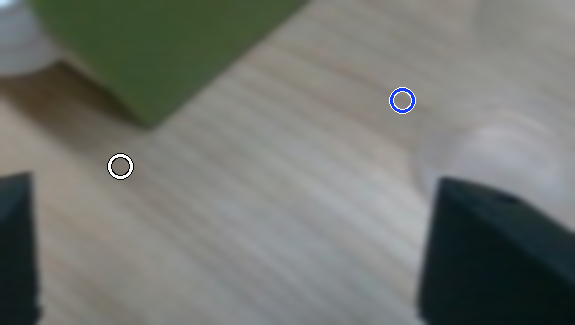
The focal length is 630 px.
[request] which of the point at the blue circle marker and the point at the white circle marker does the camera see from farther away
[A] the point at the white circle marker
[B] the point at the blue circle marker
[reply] B
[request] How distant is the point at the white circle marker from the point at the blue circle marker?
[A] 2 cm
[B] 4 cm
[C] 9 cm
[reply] C
